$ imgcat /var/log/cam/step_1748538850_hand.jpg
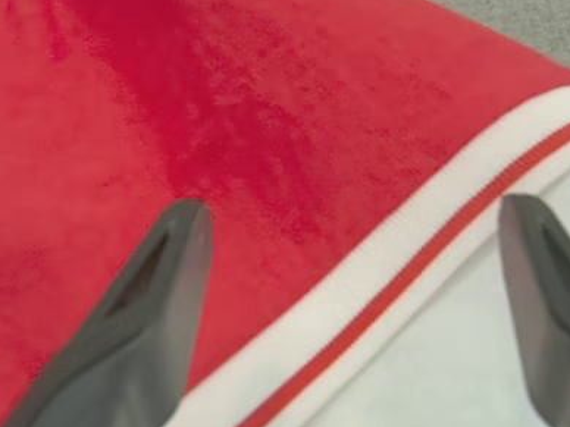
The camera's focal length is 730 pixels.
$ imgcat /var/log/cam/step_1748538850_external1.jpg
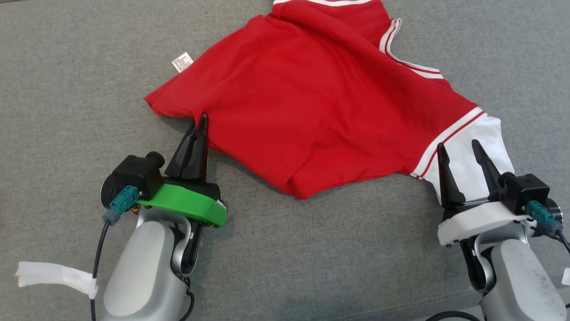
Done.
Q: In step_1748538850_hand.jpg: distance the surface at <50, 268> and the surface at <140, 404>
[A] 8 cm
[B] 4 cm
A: [A] 8 cm
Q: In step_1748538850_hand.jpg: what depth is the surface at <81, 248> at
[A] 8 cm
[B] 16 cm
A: [B] 16 cm
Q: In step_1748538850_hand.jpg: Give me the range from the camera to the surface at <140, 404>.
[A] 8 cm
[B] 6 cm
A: [A] 8 cm
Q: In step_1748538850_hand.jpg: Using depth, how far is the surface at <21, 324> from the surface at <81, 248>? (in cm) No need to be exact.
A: 2 cm
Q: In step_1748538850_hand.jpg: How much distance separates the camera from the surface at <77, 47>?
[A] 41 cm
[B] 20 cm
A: [B] 20 cm
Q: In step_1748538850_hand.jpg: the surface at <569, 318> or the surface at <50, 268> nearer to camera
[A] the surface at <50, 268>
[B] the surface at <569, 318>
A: [B] the surface at <569, 318>
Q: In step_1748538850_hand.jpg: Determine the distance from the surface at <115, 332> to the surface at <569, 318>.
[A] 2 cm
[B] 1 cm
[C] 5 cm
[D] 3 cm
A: [C] 5 cm
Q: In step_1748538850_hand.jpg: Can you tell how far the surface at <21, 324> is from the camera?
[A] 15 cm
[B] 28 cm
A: [A] 15 cm
